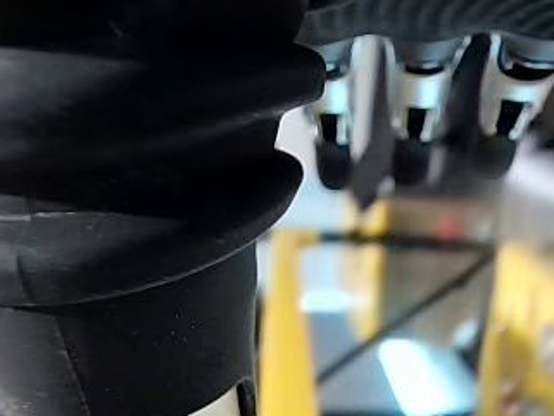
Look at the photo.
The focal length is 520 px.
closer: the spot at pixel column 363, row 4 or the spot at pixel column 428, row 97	The spot at pixel column 363, row 4.
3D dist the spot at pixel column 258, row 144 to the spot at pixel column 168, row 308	0.9 in.
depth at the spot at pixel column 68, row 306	2.5 in.
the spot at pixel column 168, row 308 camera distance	2.6 in.
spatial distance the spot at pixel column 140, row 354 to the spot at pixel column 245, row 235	0.8 in.
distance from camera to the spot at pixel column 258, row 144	2.7 in.
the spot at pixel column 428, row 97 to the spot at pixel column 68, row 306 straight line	4.9 in.
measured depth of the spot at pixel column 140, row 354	2.6 in.
